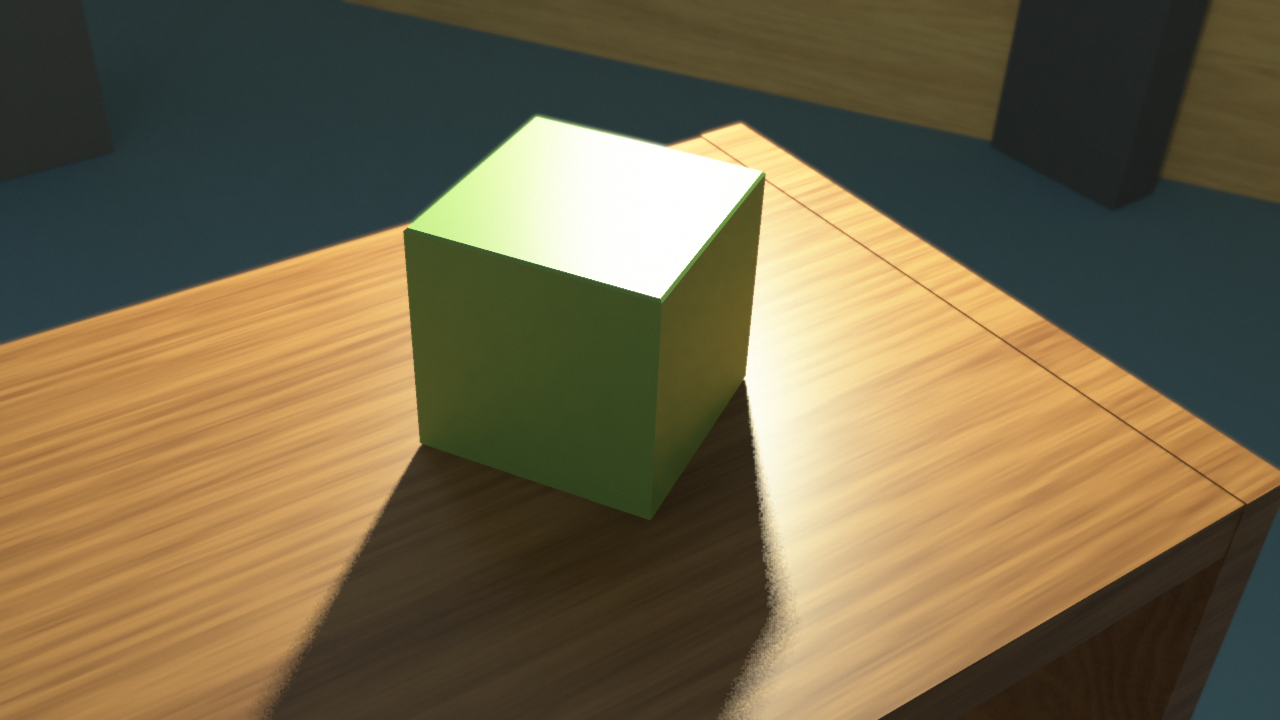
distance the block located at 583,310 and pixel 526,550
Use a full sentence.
The direct distance between the block located at 583,310 and pixel 526,550 works out to 0.05m.
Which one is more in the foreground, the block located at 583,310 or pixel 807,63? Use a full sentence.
Between the block located at 583,310 and pixel 807,63, the lens is nearest to the block located at 583,310.
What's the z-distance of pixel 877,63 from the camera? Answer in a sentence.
The distance from the camera to pixel 877,63 comes out to 2.87m.
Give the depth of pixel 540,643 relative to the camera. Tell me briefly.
The depth of pixel 540,643 is 0.27m.
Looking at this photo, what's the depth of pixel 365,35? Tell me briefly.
Pixel 365,35 appears at a camera distance of 3.18m.
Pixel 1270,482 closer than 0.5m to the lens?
Yes
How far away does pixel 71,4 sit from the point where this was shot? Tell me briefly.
From the viewpoint of this photo, pixel 71,4 is 2.50m away.
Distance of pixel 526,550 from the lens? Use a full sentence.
Seen from the camera, pixel 526,550 lies at a depth of 0.29m.
